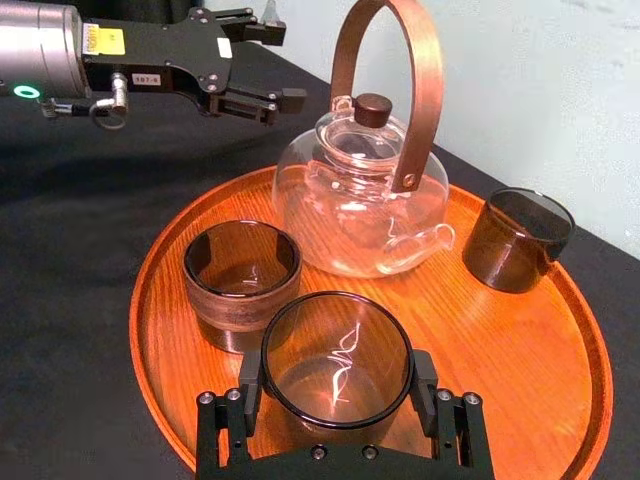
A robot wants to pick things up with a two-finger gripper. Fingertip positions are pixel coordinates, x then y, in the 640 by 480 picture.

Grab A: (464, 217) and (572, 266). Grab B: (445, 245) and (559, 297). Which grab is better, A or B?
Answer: A

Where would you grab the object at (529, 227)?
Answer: [[464, 218], [571, 264]]

